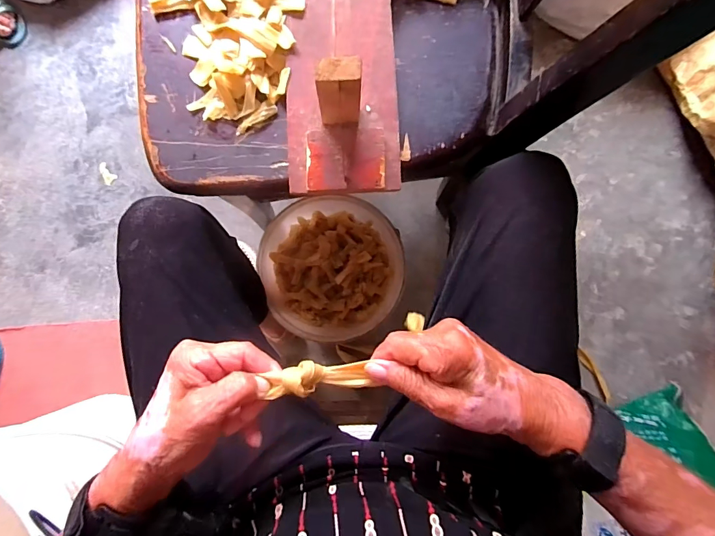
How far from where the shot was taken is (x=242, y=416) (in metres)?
0.277

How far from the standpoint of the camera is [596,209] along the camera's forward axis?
84.4 cm

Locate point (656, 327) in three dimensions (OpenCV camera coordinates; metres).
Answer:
(0.611, 0.122, 0.862)

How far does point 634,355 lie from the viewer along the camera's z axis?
860mm

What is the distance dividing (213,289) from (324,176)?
6.46 inches

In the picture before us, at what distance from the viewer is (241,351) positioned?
0.923ft

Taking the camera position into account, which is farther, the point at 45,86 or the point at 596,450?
the point at 45,86

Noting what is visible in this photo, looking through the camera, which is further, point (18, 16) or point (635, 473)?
point (18, 16)

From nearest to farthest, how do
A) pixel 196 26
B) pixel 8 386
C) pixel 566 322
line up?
pixel 566 322 → pixel 196 26 → pixel 8 386

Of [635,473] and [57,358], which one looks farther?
[57,358]

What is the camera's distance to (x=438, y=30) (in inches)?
17.60

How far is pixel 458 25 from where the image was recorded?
44.8cm

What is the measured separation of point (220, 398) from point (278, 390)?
4.3 cm

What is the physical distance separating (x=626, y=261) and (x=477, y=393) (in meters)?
0.774

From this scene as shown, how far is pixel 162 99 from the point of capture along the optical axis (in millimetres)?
441

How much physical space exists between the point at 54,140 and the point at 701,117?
1.303m

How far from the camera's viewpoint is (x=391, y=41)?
431mm

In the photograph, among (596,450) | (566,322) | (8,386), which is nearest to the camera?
(596,450)

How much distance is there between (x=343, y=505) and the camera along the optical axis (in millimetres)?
307

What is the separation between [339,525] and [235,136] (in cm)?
38.7

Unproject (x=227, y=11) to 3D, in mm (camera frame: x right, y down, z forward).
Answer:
(-147, -287, 439)

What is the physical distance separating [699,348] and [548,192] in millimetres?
725

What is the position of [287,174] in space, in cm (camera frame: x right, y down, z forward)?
(-7.7, -10.2, 43.1)
